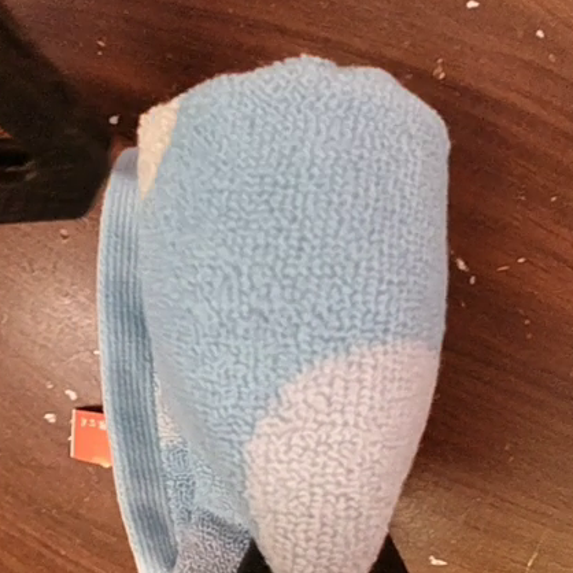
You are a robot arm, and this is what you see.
Question: What's the range from the camera to the blue towel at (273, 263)?
Answer: About 2.6 inches

Question: Tell me the along-axis distance from the gripper's tips to the orange tag.
Answer: About 1.2 inches

Question: Left or right: which way must the jaws travel to line up with the orange tag?
Answer: Left

